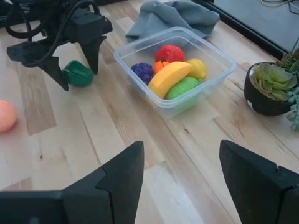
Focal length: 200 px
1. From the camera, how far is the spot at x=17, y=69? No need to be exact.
Roughly 18 in from the viewpoint.
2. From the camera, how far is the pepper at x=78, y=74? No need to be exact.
Roughly 16 in from the viewpoint.
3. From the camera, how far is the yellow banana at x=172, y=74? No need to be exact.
Roughly 13 in from the viewpoint.
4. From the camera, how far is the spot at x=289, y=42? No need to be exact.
Roughly 79 in from the viewpoint.
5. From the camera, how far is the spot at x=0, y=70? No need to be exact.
Roughly 18 in from the viewpoint.
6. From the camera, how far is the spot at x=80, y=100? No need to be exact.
Roughly 16 in from the viewpoint.
